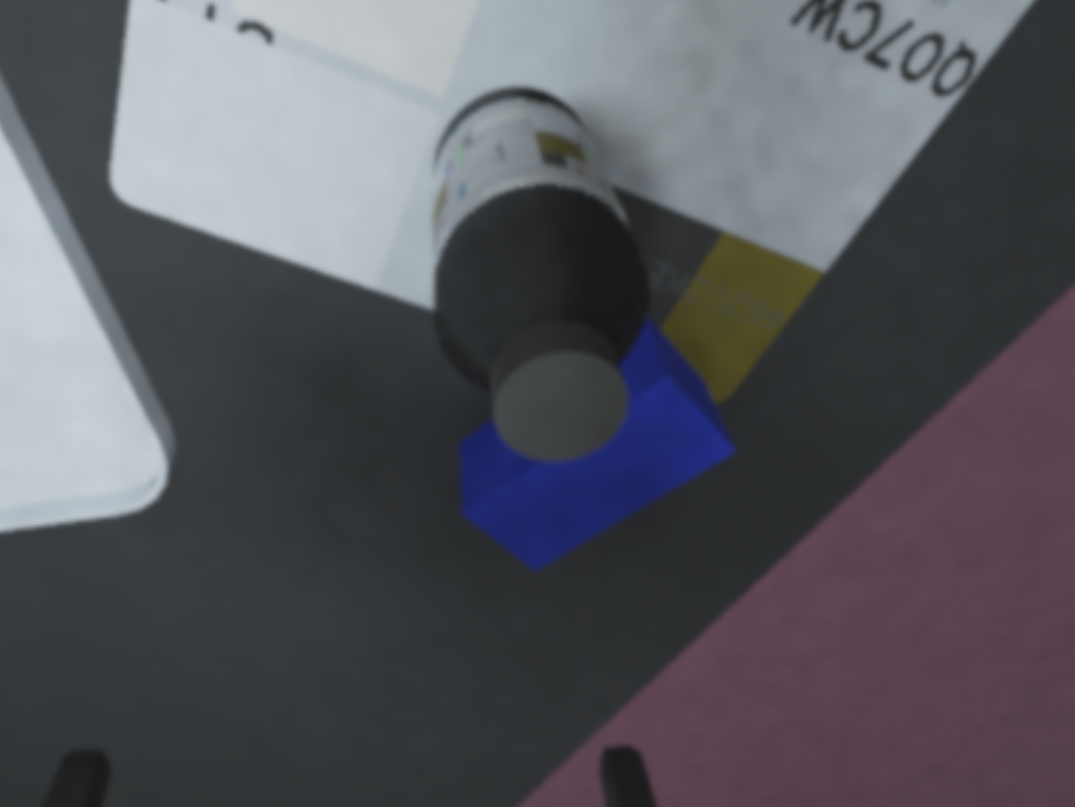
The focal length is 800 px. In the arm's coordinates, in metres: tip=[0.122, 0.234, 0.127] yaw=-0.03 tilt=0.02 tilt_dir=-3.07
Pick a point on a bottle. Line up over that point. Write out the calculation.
Bottle: at (534, 272)
Spot straight below the gripper: (397, 205)
Error right in the image ≈ 0.036 m
Error up in the image ≈ 0.032 m (measured in the arm's xy plane; from this camera angle, the point appears below the landing spot)
Image right, in the arm's axes = (cos(yaw), sin(yaw)) = (cos(-0.03), sin(-0.03)) = (1.000, -0.030)
Image up, in the arm's axes = (-sin(yaw), cos(yaw)) = (0.030, 1.000)
Move = error right × image right + error up × image up = 0.036 × (1.000, -0.030) + 0.032 × (0.030, 1.000) = (0.037, 0.031) m
Goal = tip + move = (0.122, 0.234) + (0.037, 0.031) = (0.159, 0.265) m
Length of the move = √(0.037² + 0.031²) = 0.048 m
Already lined up (within 0.02 m)? 0.048 ≥ 0.02, so no
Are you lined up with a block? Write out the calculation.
Block: at (608, 478)
Spot straight below the gripper: (397, 205)
Error right in the image ≈ 0.084 m
Error up in the image ≈ -0.090 m
Image right, in the arm's axes = (cos(yaw), sin(yaw)) = (cos(-0.03), sin(-0.03)) = (1.000, -0.030)
Image up, in the arm's axes = (-sin(yaw), cos(yaw)) = (0.030, 1.000)
Move = error right × image right + error up × image up = 0.084 × (1.000, -0.030) + (-0.090) × (0.030, 1.000) = (0.081, -0.093) m
Goal = tip + move = (0.122, 0.234) + (0.081, -0.093) = (0.203, 0.141) m
Length of the move = √(0.081² + (-0.093)²) = 0.123 m
Lined up (within 0.02 m)? 0.123 ≥ 0.02, so no
